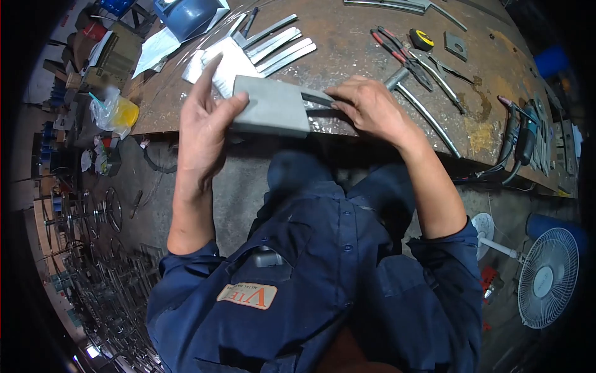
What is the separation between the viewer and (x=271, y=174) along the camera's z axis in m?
0.63

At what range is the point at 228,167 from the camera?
110.1 centimetres

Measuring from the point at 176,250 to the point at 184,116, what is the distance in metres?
0.23

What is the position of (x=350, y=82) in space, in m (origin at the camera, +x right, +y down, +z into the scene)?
(0.072, -0.156, 0.252)

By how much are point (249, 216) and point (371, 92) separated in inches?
39.96

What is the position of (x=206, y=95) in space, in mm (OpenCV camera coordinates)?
(-117, -110, 192)

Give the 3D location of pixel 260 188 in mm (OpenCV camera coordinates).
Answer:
(-242, 15, 1074)

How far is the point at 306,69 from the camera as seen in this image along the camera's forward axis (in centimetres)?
36.0

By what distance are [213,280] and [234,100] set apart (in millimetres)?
230

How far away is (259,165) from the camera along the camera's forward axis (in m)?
1.07

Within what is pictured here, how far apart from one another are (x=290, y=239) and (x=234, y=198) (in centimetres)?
91.4

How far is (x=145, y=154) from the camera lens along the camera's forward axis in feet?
3.95

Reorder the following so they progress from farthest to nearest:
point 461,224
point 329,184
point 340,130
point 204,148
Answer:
point 329,184 → point 340,130 → point 461,224 → point 204,148

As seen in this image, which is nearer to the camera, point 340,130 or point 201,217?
point 201,217

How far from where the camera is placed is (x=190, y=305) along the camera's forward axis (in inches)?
6.72

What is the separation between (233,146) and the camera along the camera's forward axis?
1078 mm

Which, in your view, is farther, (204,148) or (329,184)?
(329,184)

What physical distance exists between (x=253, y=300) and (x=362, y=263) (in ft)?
0.50

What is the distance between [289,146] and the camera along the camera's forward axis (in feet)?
2.16

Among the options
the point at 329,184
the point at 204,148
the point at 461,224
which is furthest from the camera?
the point at 329,184

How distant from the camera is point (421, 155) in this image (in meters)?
0.23

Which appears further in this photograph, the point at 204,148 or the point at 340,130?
the point at 340,130

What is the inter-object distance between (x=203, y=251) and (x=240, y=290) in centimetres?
12.3
